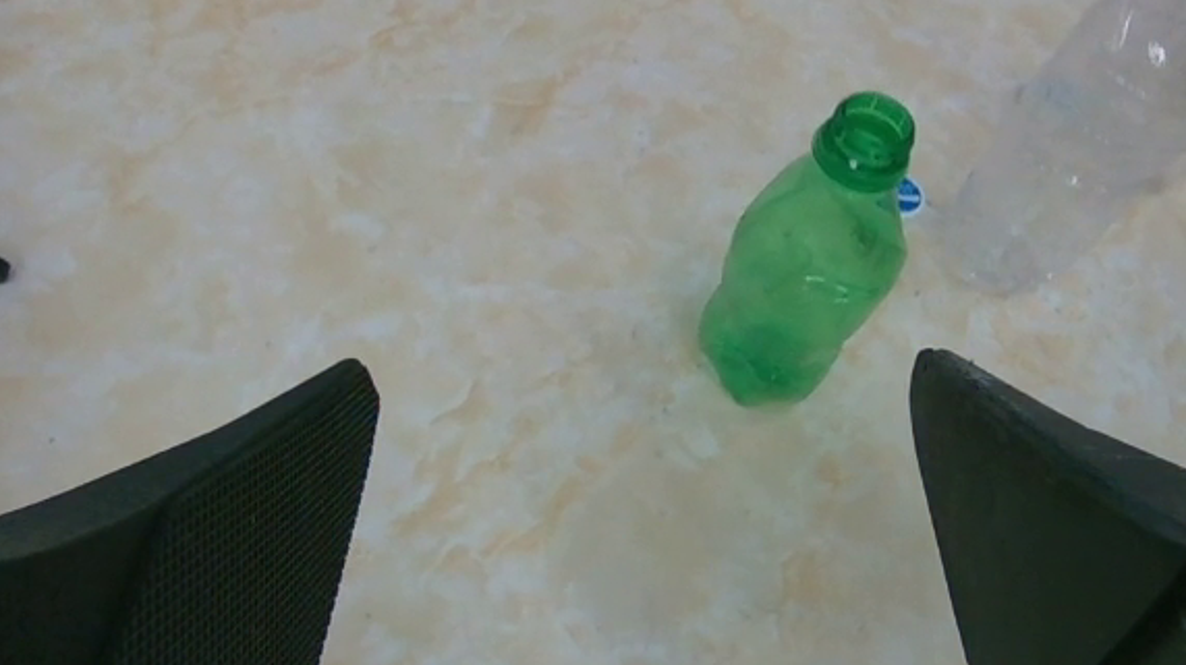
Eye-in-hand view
Question: Tell me if the green bottle at pixel (815, 251) would slide into a 30mm opening without touching the sides. Format: JSON
Answer: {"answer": false}

Question: What is the depth value of the green bottle at pixel (815, 251) in millimetres? Format: JSON
Answer: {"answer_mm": 307}

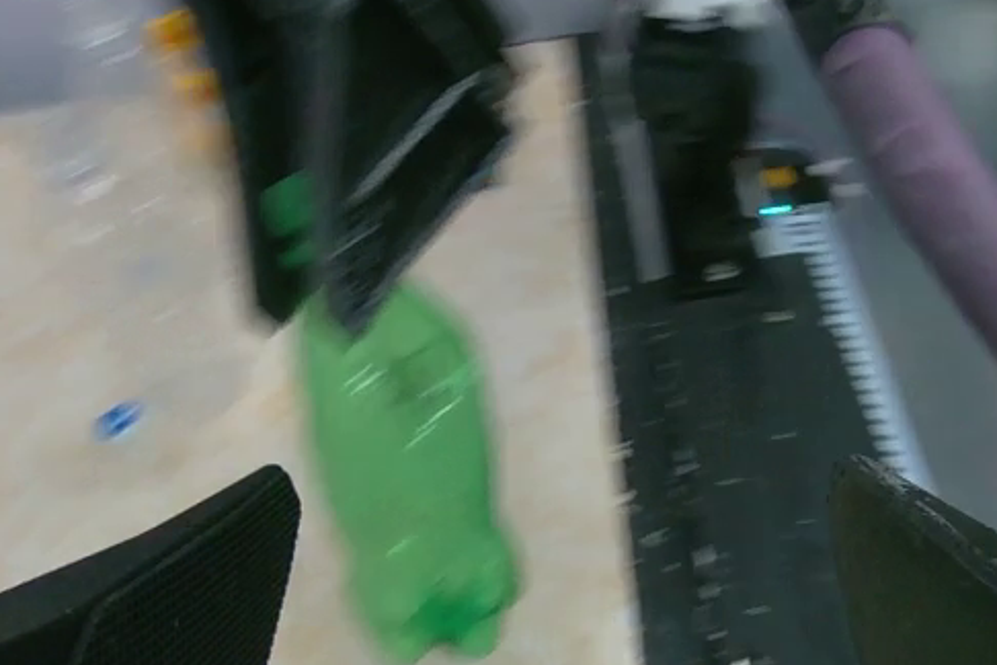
Question: What is the depth value of the green bottle at pixel (394, 378) in millimetres? Format: JSON
Answer: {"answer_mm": 253}

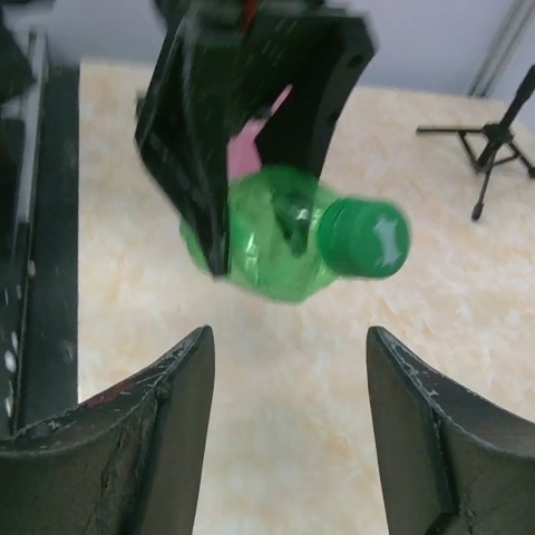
Question: What is the depth value of the dark green cap at pixel (365, 225) in millimetres? Format: JSON
Answer: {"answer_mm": 169}

